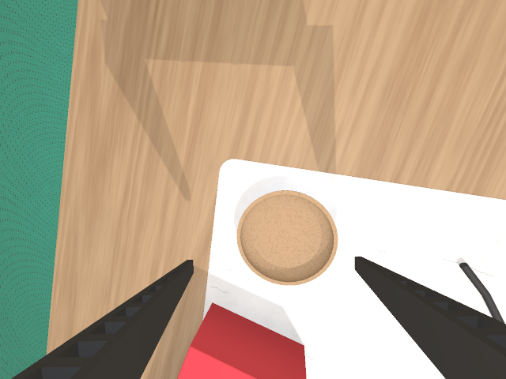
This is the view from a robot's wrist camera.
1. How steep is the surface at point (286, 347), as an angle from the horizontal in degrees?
90
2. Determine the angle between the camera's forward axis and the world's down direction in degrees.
13
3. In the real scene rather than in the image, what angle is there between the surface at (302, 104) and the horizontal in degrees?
0
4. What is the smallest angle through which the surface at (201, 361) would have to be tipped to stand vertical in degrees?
90
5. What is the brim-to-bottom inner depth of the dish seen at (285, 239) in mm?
9
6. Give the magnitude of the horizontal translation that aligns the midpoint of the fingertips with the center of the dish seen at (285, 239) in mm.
10
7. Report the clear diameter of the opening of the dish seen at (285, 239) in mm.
69
